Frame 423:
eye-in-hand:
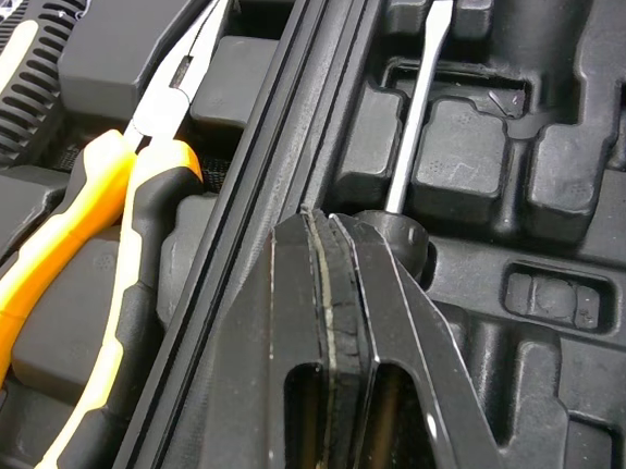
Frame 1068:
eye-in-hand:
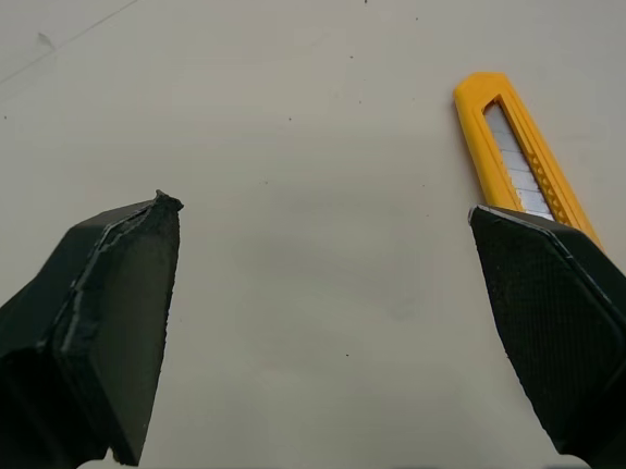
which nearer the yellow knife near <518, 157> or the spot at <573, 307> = The spot at <573, 307>
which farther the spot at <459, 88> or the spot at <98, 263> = The spot at <459, 88>
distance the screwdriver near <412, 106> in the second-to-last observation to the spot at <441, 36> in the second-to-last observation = 24 mm
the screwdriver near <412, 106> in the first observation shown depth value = 115 mm
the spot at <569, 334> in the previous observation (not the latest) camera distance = 99 mm
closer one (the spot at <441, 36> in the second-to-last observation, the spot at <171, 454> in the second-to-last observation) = The spot at <171, 454> in the second-to-last observation
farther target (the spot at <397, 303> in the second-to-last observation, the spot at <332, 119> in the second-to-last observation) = The spot at <332, 119> in the second-to-last observation
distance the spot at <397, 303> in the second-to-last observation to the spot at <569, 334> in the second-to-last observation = 60 mm
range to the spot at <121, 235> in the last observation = 69 mm
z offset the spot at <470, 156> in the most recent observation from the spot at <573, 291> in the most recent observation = 129 mm
